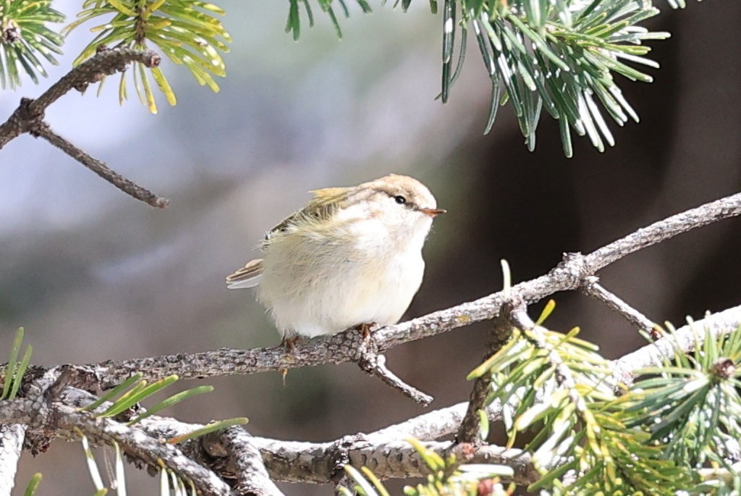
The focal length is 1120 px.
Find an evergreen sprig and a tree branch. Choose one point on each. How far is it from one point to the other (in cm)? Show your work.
Evergreen sprig: pixel (578, 419), depth ≈ 28.8 cm
Tree branch: pixel (484, 383), depth ≈ 30.0 cm
Difference in the image plane ≈ 2.4 cm
Depth difference = 30.0 − 28.8 = 1.2 cm
Straight-line distance = √(difference in the image plane² + depth difference²) = √(2.4² + 1.2²) = 2.7 cm
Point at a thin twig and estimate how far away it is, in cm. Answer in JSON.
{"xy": [100, 168], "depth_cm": 35.5}
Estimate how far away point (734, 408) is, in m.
0.293
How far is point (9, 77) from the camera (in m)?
0.436
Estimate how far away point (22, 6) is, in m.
0.427
